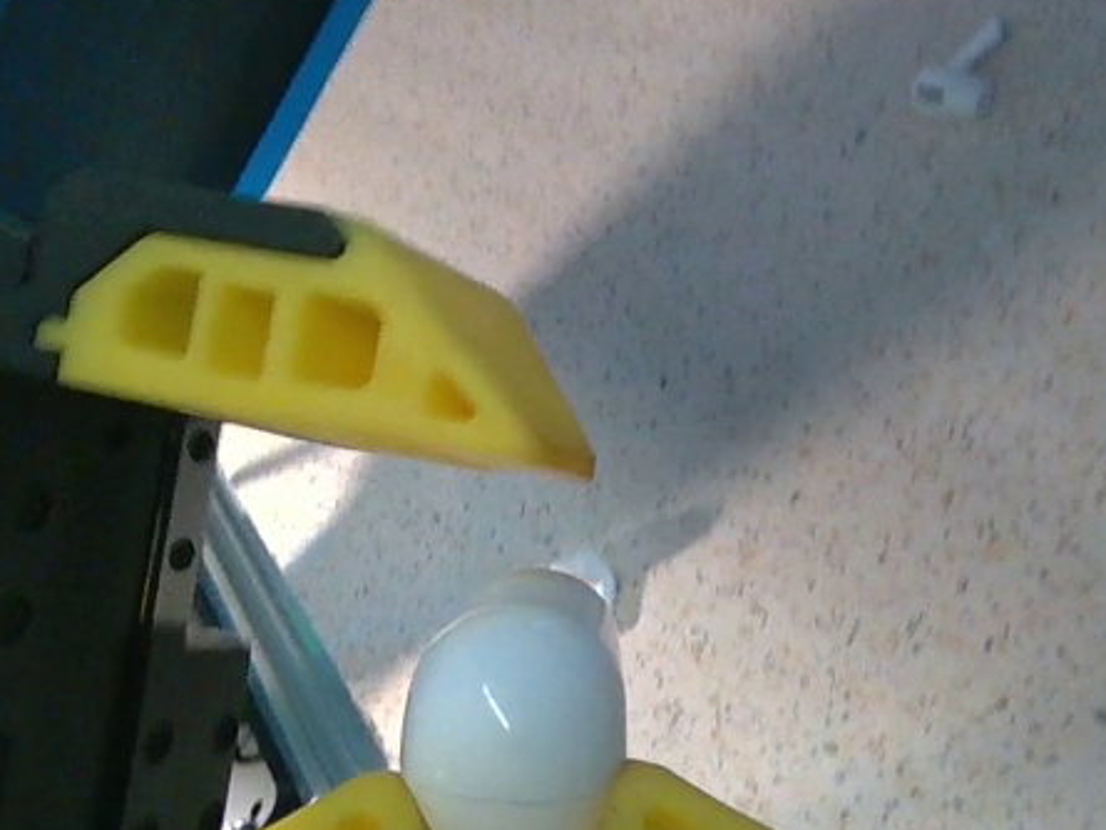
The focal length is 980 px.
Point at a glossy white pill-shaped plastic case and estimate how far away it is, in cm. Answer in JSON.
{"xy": [503, 697], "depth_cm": 8.5}
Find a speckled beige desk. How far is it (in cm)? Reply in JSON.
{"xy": [995, 485], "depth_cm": 26.5}
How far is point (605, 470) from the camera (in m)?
0.366
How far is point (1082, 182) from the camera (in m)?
0.271
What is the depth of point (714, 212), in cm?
36.3
